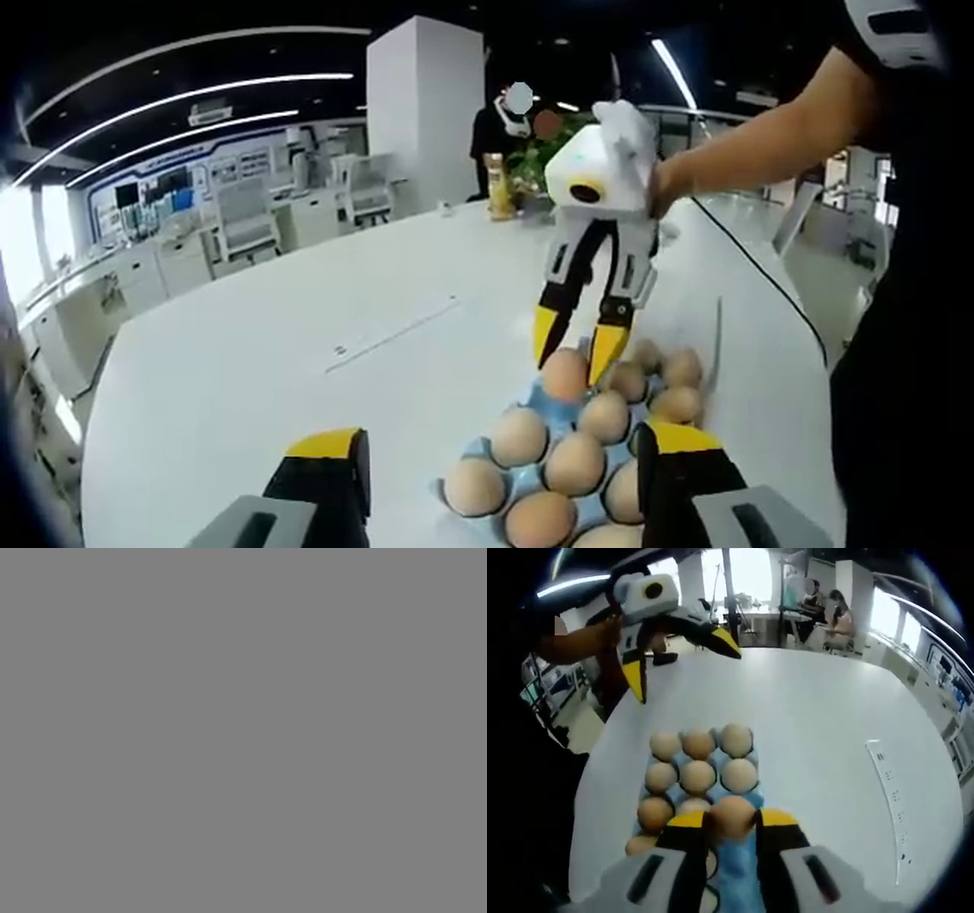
Prompt: The point at (642, 768) vs the blue egg tray located at (738, 871), which is nearer the lens? Answer in a sentence.
Response: The closer one is the blue egg tray located at (738, 871).

Prompt: Give me the range from the camera to the point at (657, 761). Answer in a sentence.
Response: Its depth is about 19.5 cm.

Prompt: What's the depth to the point at (813, 716)? Tell me briefly.
Response: Roughly 27.5 cm.

Prompt: Now determine: the point at (809, 644) or the point at (619, 715), which is farther from the camera? Answer in a sentence.
Response: My answer is the point at (809, 644).

